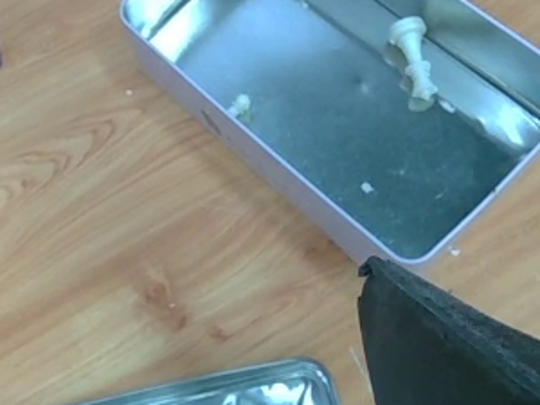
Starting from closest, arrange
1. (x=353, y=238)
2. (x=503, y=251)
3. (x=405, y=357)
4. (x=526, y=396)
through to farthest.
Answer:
(x=526, y=396) < (x=405, y=357) < (x=353, y=238) < (x=503, y=251)

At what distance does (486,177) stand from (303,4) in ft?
0.433

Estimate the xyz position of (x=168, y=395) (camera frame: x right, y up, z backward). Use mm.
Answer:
(-48, -88, -357)

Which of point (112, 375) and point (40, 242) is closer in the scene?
point (112, 375)

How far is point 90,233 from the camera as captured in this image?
1.276ft

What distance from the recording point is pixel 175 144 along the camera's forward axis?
0.404m

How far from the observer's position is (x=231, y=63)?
417mm

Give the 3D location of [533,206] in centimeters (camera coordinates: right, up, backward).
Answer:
(12.1, -0.1, -38.8)

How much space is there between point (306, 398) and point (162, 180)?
0.421ft

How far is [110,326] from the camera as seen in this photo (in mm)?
373

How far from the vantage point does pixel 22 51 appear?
42.7cm

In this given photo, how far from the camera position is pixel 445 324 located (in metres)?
0.116

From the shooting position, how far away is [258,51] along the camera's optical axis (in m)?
0.419

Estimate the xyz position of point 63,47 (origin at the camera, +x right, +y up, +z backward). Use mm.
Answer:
(-117, 88, -427)

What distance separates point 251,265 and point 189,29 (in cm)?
13.6

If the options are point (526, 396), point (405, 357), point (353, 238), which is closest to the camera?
point (526, 396)

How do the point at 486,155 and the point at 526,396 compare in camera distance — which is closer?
the point at 526,396

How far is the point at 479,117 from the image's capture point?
402 millimetres

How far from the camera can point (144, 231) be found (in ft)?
1.276

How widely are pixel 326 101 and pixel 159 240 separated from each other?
11.2cm

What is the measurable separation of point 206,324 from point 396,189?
0.113 metres

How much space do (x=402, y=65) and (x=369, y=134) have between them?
42 millimetres

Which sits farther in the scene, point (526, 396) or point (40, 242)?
point (40, 242)
